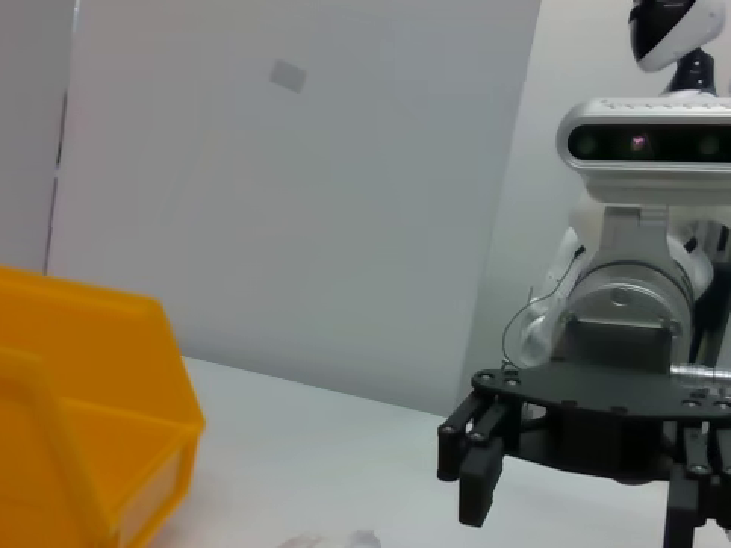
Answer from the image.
* **the spot at (65,185) depth from viewpoint:** 837 millimeters
* **the spot at (386,510) observed depth:** 563 millimeters
* **the spot at (162,432)/the spot at (418,170) farther from lens:** the spot at (418,170)
